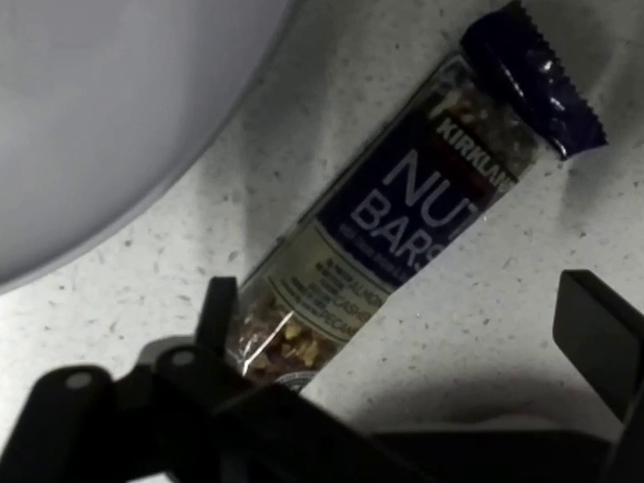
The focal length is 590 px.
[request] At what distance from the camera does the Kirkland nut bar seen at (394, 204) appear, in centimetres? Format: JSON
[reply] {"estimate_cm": 15.8}
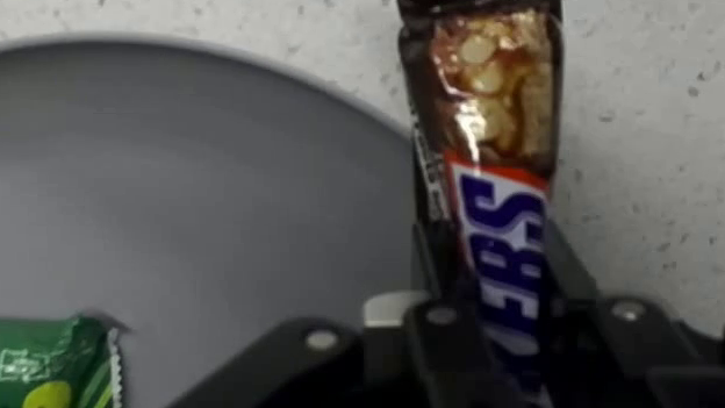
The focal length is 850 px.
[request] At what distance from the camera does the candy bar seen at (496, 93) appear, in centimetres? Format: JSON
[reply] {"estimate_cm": 15.4}
